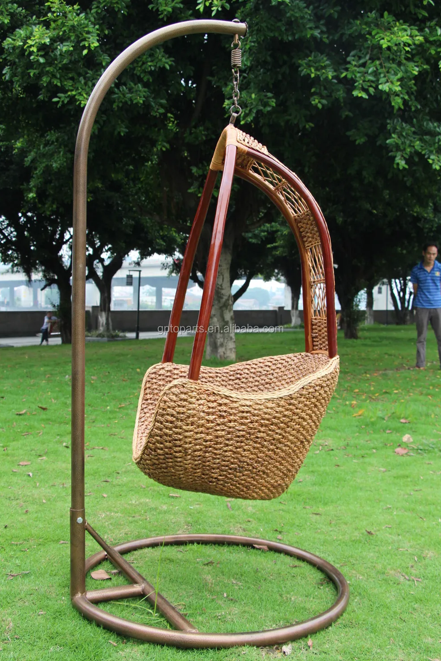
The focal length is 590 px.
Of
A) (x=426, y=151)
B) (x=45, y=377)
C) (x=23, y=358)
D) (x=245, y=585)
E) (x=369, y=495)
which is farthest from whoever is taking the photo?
(x=23, y=358)

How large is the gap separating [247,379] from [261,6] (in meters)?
5.04

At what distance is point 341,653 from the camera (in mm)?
2281

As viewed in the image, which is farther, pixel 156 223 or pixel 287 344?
pixel 156 223

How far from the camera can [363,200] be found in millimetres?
10885

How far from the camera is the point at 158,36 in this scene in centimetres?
265

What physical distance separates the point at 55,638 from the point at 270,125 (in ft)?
23.6

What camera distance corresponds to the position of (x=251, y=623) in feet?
8.15

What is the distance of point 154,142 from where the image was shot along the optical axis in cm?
921

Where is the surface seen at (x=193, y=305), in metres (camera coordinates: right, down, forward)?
(-1.70, -1.53, 36.44)

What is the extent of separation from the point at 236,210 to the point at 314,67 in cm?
364

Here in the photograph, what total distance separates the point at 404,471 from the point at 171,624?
9.39 ft

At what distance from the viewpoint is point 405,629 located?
8.11ft

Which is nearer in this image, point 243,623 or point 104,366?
point 243,623

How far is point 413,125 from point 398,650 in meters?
6.81

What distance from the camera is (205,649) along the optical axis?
2.25 metres

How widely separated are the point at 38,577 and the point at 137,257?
22.2 m

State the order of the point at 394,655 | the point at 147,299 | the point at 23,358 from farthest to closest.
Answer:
the point at 147,299 > the point at 23,358 > the point at 394,655

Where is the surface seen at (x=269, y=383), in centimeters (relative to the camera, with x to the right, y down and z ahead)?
(31, 33, 370)

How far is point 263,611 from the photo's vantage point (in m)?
2.60

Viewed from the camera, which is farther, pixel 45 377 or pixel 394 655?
pixel 45 377

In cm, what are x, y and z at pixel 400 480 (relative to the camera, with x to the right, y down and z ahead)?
(137, 114, 447)

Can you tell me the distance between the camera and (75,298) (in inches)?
102
